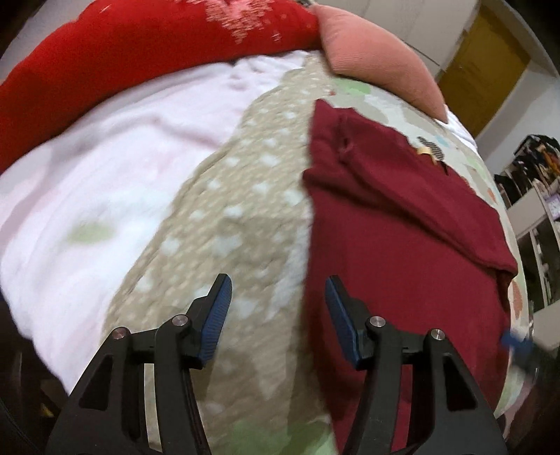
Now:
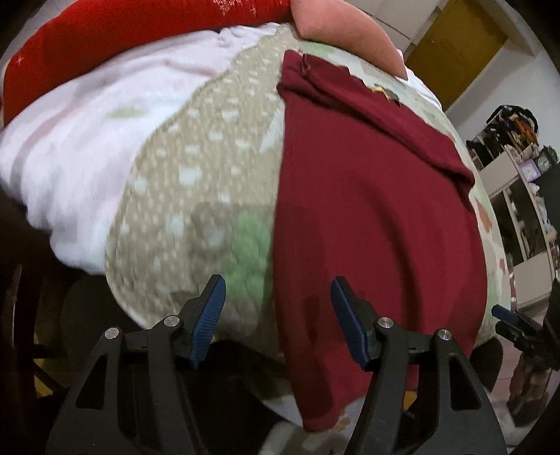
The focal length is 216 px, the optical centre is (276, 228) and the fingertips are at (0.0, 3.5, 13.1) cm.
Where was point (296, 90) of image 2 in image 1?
[331, 186]
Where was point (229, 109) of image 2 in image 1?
[225, 233]
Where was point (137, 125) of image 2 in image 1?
[99, 264]
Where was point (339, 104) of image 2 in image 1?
[387, 202]
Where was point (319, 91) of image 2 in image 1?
[362, 184]
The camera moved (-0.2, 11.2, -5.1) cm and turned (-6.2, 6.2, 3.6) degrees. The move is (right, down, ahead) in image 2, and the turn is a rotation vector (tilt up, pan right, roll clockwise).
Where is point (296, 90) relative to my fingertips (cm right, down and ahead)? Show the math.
Same point in image 1: (331, 186)
Lens distortion: too large to triangulate
Estimated depth: about 22.6 cm
Right of the camera: about 2.5 cm
Down from the camera: about -17.0 cm
Offset = (right, down, depth) - fingertips = (2.5, -17.0, 22.6) - (0.0, 3.5, 13.1) = (2.5, -20.5, 9.5) cm
Between the fingers? no
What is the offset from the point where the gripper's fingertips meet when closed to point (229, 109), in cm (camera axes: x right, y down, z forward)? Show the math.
Same point in image 1: (225, 233)
Lens distortion: too large to triangulate
Estimated depth: about 19.3 cm
Right of the camera: about -4.9 cm
Down from the camera: about -12.2 cm
Offset = (right, down, depth) - fingertips = (-4.9, -12.2, 19.3) - (0.0, 3.5, 13.1) = (-4.9, -15.7, 6.2) cm
Between the fingers? no
